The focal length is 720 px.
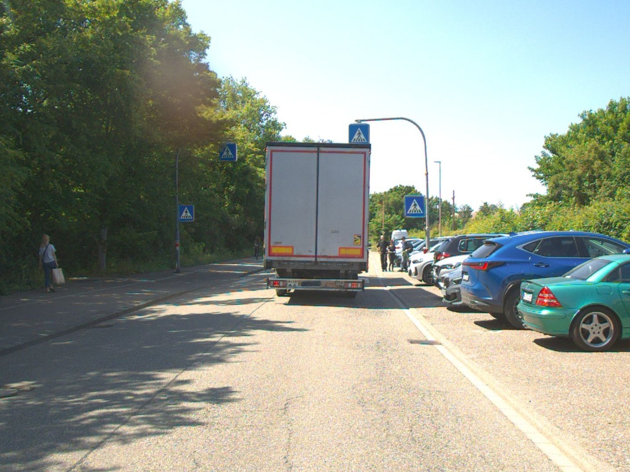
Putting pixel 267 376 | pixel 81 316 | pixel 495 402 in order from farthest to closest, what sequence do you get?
pixel 81 316
pixel 267 376
pixel 495 402

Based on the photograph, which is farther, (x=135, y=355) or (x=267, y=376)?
(x=135, y=355)

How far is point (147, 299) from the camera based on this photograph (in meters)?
19.5

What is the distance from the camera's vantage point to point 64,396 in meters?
7.23

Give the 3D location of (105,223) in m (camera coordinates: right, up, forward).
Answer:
(-9.20, 0.53, 31.91)

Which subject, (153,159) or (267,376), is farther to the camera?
(153,159)

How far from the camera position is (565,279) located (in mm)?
10616

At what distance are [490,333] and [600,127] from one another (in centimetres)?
3690

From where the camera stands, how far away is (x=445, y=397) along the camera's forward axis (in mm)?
7354

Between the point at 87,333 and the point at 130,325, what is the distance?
114 centimetres

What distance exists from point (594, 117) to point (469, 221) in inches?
451

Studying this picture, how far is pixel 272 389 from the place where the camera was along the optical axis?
7417 millimetres

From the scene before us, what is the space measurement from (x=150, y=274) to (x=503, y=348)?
81.2 ft

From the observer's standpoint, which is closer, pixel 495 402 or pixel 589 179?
pixel 495 402

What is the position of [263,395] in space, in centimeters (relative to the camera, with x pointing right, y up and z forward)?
(-51, -149, 704)

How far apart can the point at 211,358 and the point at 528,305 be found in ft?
15.6

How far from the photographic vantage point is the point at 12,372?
896cm

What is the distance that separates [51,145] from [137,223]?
41.1 ft

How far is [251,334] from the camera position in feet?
38.6

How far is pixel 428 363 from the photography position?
9.42 metres

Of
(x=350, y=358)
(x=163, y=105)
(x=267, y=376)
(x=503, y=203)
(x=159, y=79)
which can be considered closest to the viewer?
(x=267, y=376)

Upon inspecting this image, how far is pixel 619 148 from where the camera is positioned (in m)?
39.6

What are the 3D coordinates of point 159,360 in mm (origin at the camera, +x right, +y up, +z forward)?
(-2001, -1527, 9280)
